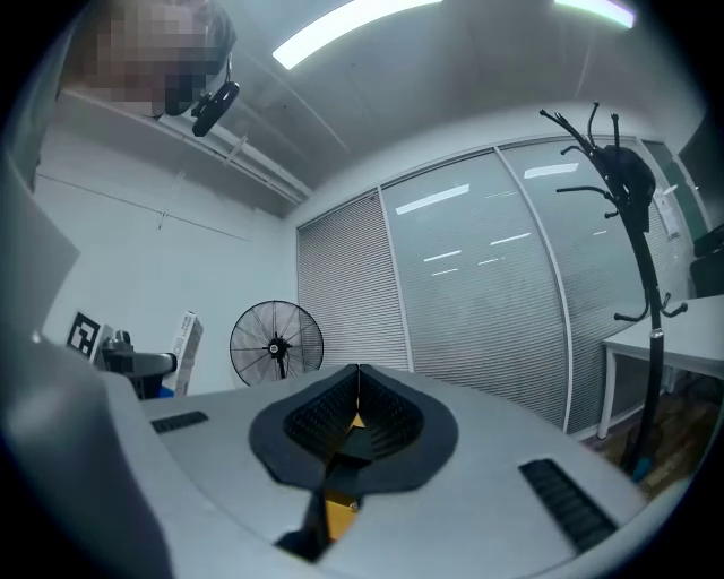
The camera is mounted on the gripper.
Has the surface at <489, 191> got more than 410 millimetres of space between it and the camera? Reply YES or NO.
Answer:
YES.
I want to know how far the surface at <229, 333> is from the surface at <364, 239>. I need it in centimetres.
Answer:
149.3 centimetres.
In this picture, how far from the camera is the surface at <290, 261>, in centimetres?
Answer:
189.7 centimetres.
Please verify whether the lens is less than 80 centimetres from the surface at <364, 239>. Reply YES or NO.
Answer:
NO.
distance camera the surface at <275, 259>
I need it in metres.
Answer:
1.848 metres.
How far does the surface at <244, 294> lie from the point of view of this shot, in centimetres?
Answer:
148.4 centimetres.
